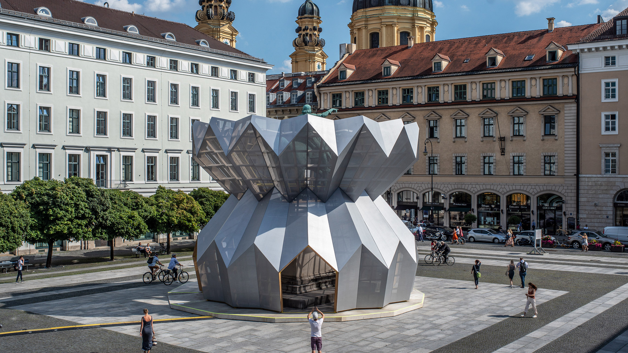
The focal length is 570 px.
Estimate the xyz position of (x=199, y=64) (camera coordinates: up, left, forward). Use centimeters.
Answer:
(1283, 1308, 6450)

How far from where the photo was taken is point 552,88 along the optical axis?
61327mm

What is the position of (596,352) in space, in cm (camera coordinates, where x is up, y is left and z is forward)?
(-553, -889, 1784)

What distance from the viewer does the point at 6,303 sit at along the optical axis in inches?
1019

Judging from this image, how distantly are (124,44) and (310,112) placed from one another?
39.8 metres

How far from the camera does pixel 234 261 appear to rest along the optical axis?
74.2ft

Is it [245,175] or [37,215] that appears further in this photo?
[37,215]

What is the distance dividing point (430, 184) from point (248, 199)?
4701cm

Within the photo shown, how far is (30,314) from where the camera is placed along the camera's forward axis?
76.7 feet

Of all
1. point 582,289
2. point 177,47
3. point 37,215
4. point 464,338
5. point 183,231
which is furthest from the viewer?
point 177,47

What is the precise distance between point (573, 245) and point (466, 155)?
1962 cm

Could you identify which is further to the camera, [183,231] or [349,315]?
[183,231]

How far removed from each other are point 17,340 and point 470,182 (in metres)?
54.7

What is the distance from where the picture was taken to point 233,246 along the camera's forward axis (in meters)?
23.2

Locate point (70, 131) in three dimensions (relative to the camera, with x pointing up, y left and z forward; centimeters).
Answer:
(434, 2324, 5396)

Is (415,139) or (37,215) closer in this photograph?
(415,139)

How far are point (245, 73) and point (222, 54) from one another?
169 inches

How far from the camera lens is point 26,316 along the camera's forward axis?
2306 centimetres

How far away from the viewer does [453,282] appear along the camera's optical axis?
3080 centimetres

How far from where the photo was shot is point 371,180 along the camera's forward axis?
24.1 meters

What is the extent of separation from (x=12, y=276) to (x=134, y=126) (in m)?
25.1

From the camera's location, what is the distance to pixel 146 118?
59.5 m

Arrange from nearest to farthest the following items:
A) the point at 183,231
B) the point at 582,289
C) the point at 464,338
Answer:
the point at 464,338
the point at 582,289
the point at 183,231
